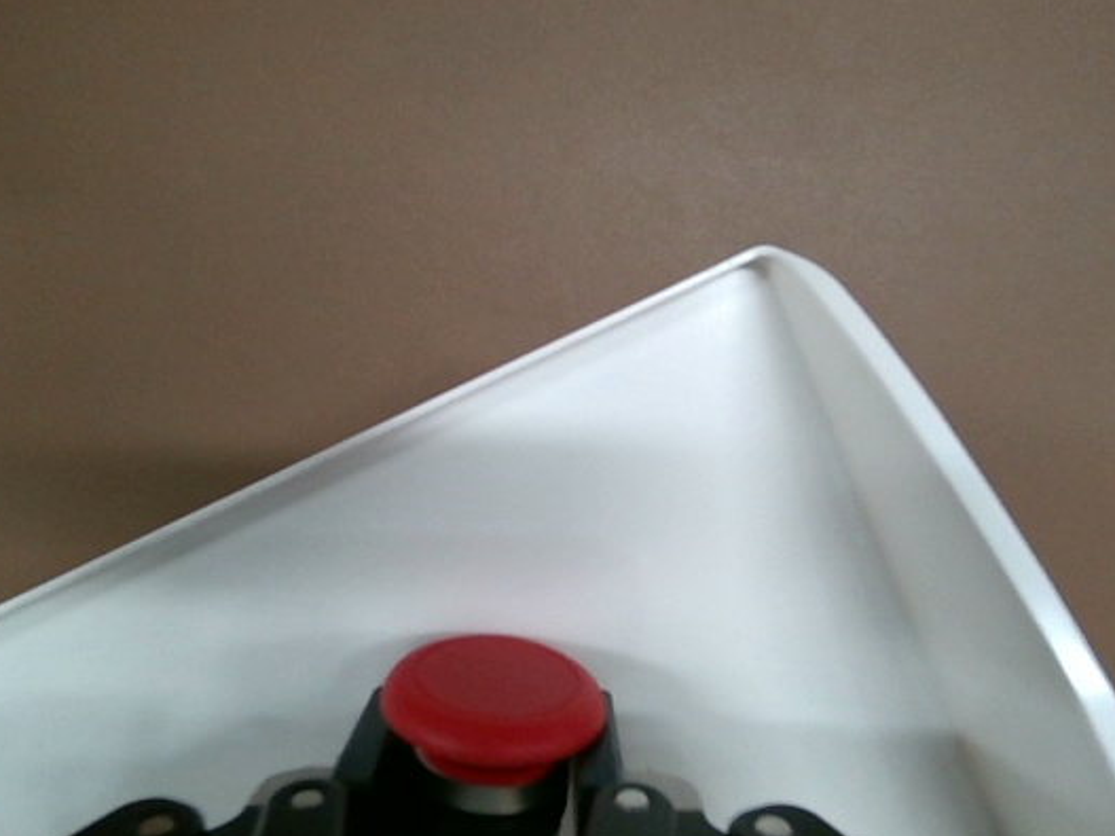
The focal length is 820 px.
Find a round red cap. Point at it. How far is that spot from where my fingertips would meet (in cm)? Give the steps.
Where the fingertips would meet: at (497, 741), depth: about 16.4 cm
Round red cap: at (498, 699), depth: about 13.5 cm
Ahead = object depth - fingertip depth = 13.5 - 16.4 = -2.9 cm
Right of the fingertips: about 0.2 cm
Down from the fingertips: about -1.8 cm
Total distance = sqrt(ahead^2 + right^2 + down^2) = sqrt((-2.9)^2 + 0.2^2 + (-1.8)^2) = 3.4 cm
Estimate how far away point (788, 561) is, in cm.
15.9
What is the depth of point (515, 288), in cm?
30.0
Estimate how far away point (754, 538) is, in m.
0.16
